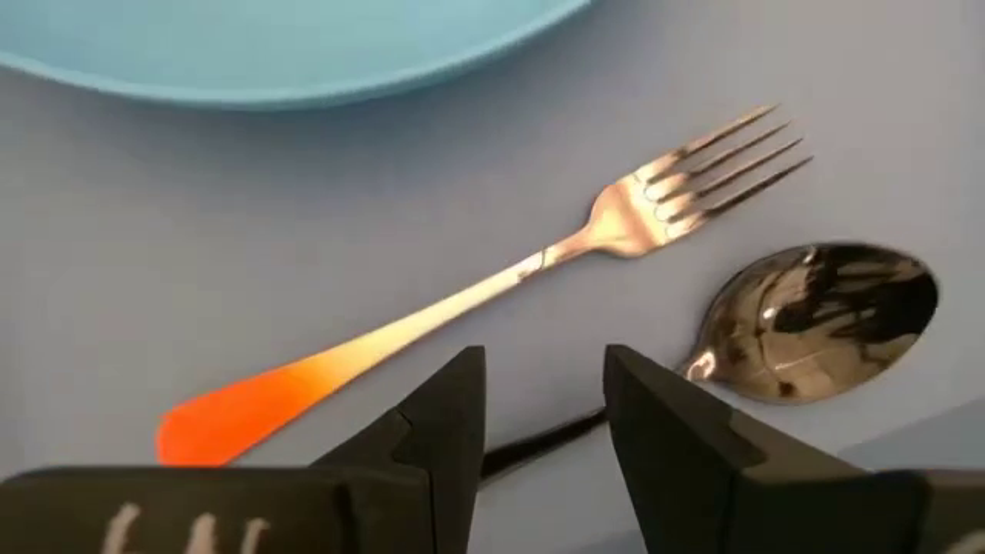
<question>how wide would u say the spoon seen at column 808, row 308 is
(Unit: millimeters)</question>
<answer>about 55 mm</answer>
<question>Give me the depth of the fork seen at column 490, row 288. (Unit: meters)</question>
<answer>about 0.129 m</answer>
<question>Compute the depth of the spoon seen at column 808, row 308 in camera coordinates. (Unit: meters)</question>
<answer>about 0.125 m</answer>
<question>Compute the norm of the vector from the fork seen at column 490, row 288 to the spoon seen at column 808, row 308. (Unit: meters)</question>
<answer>about 0.081 m</answer>
